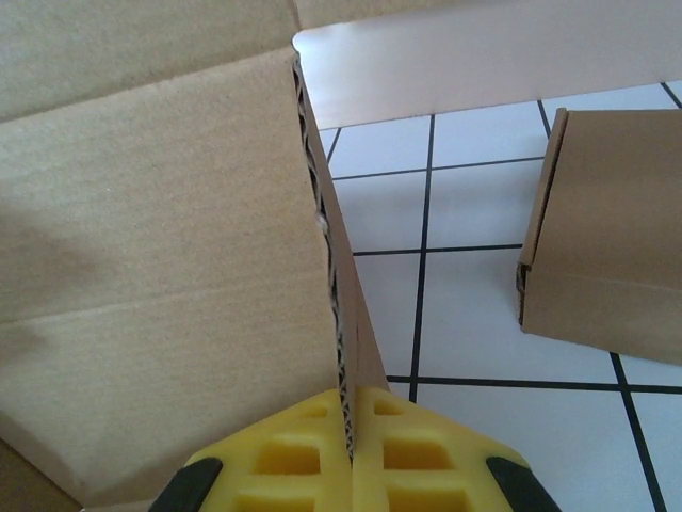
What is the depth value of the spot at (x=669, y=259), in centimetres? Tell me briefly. About 18.2 centimetres.
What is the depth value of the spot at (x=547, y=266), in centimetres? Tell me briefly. About 19.8 centimetres.
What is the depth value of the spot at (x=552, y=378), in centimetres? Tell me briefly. About 21.0 centimetres.
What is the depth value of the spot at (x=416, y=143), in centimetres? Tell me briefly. About 39.9 centimetres.
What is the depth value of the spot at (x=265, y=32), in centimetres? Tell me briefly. About 7.0 centimetres.
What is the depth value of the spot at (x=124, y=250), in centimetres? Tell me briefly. About 9.6 centimetres.
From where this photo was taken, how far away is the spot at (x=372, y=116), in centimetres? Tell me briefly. Depth: 44.4 centimetres.
